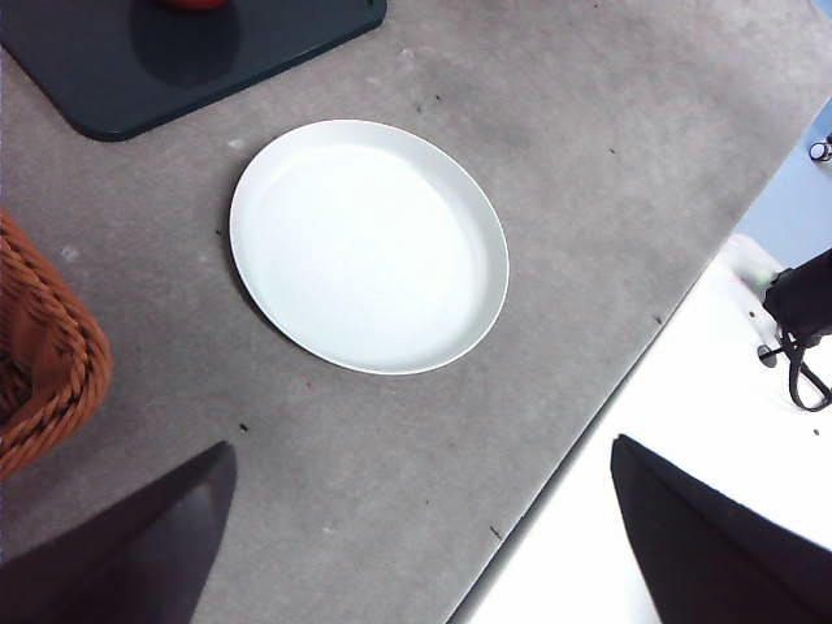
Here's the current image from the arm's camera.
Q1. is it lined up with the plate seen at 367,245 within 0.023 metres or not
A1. No

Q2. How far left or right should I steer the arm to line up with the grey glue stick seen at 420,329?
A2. No grey glue stick in view

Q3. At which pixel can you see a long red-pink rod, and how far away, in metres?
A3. No long red-pink rod in this image

